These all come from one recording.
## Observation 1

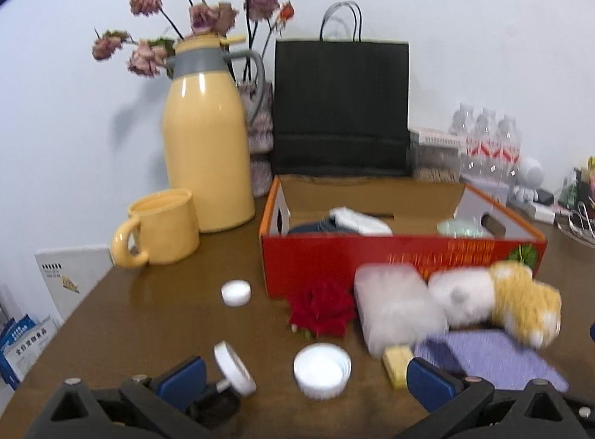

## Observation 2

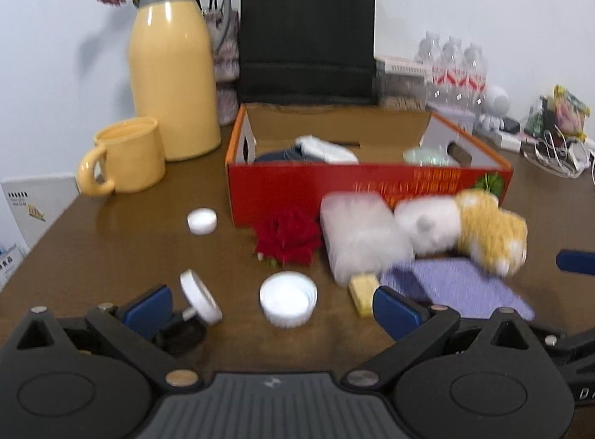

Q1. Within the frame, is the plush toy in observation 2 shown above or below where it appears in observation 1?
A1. Above.

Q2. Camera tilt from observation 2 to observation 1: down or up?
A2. Up.

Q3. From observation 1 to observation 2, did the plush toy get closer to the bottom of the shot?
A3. No.

